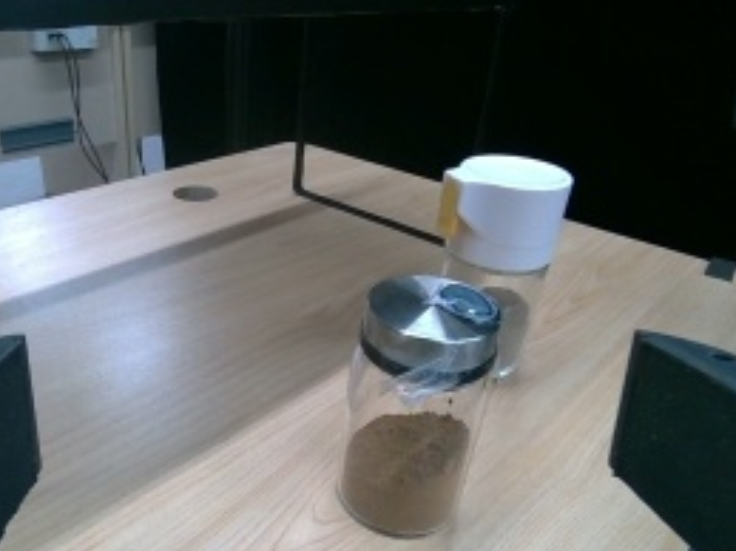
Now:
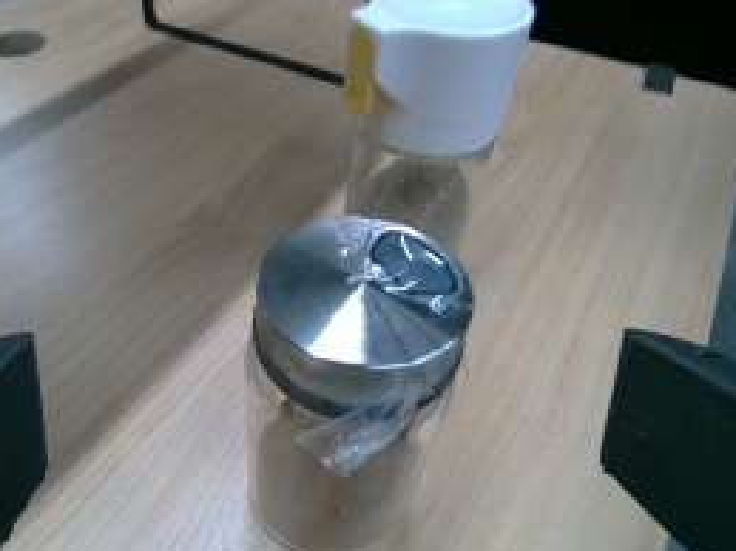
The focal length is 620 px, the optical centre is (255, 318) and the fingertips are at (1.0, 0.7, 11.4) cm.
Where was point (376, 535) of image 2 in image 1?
[430, 517]
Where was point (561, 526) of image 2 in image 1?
[583, 550]
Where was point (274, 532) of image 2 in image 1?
[352, 510]
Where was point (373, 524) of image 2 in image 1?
[429, 497]
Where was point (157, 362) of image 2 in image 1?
[276, 397]
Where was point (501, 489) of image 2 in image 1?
[536, 518]
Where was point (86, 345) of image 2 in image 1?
[219, 380]
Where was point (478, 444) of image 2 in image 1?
[521, 487]
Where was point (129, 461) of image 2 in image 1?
[250, 453]
